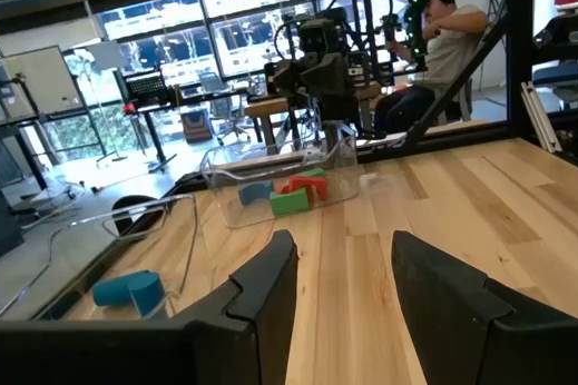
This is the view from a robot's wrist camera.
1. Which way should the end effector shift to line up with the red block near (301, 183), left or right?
left
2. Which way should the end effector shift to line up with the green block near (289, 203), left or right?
left
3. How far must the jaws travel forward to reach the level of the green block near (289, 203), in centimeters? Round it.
39 centimeters
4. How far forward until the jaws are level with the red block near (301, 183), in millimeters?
391 millimeters
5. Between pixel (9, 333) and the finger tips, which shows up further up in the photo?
the finger tips
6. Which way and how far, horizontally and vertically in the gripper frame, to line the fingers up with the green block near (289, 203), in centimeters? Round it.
left: 4 centimeters and down: 14 centimeters
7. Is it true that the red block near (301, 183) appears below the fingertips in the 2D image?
no
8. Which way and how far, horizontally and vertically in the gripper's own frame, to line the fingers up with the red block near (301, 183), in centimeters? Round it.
left: 3 centimeters and down: 11 centimeters
